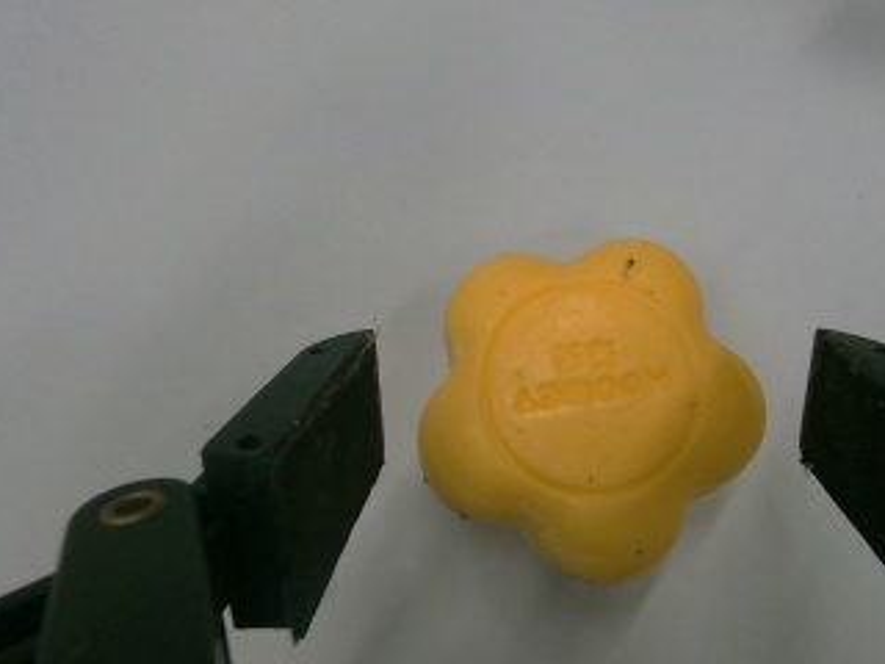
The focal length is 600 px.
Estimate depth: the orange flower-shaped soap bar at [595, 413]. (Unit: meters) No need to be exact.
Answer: Approximately 0.10 meters.
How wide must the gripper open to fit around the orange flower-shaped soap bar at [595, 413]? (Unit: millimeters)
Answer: Approximately 59 millimeters.
